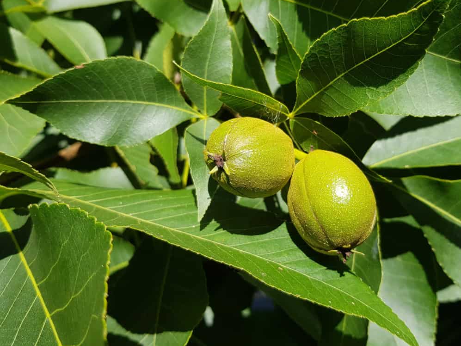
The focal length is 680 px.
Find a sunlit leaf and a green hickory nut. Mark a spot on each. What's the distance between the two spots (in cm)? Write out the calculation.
Sunlit leaf: pixel (236, 251), depth ~ 22.2 cm
Green hickory nut: pixel (331, 203), depth ~ 21.0 cm
Offset across the image ~ 3.4 cm
Depth offset = 22.2 - 21.0 = 1.2 cm
Total distance = sqrt(offset across the image**2 + depth offset**2) = sqrt(3.4**2 + 1.2**2) = 3.6 cm
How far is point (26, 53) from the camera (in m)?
0.303
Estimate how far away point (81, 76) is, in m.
0.239
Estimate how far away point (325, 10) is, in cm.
24.8
